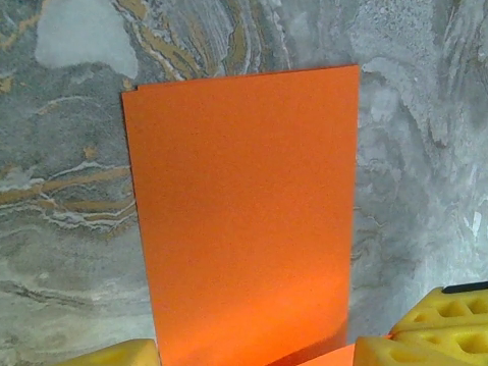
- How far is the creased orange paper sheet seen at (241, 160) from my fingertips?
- 5.7 cm.
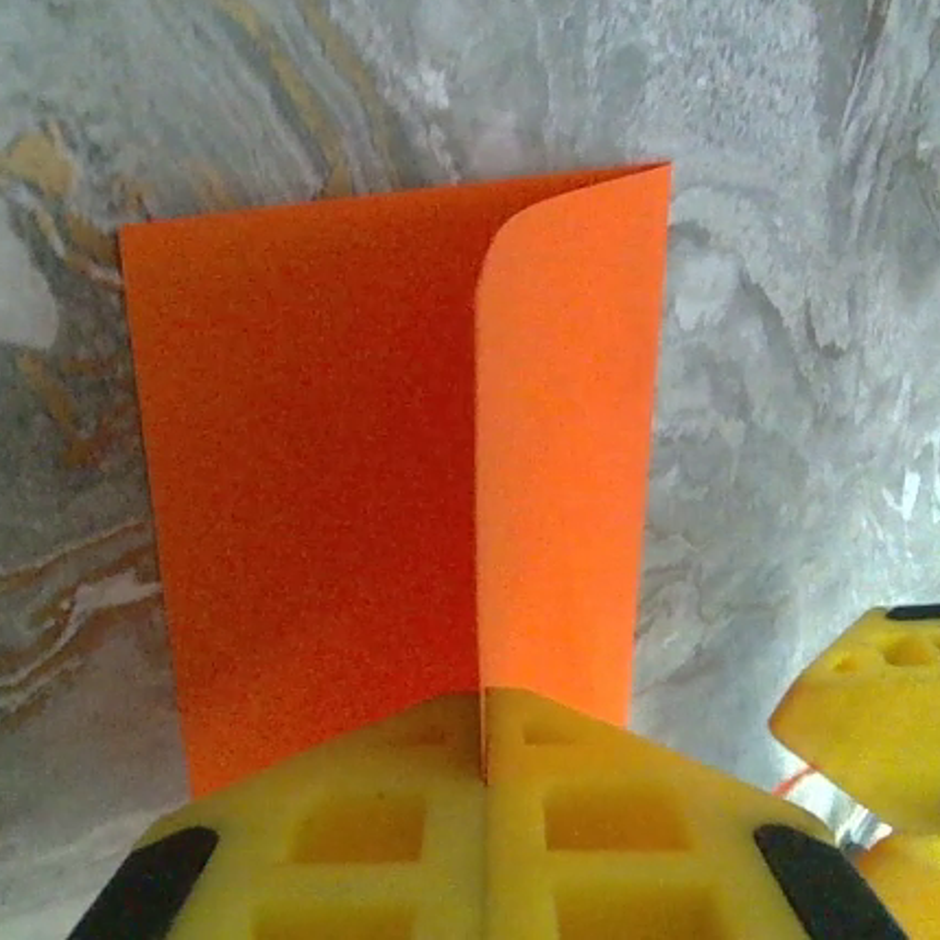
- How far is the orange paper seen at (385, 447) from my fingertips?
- 3.4 cm.
